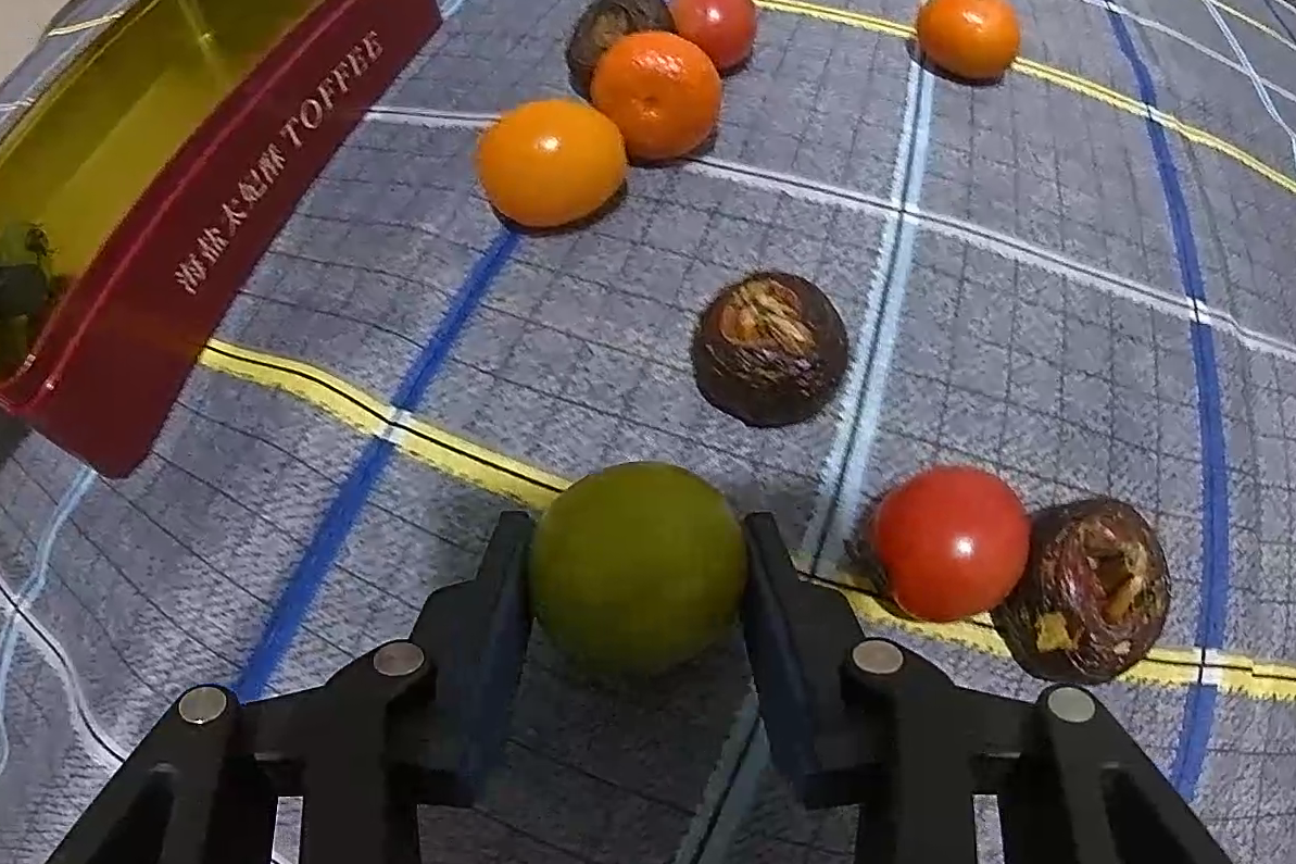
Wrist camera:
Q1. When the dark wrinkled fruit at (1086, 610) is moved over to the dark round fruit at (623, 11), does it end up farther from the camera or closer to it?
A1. farther

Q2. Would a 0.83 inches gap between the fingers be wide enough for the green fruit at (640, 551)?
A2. no

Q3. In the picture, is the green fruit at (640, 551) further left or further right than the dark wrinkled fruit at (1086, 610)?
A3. left

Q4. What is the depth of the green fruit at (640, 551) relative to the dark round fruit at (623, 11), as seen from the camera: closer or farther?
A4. closer

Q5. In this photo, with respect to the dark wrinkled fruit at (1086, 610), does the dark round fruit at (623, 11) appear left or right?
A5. left

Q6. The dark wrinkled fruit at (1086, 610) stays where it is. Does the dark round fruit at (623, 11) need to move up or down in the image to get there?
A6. down

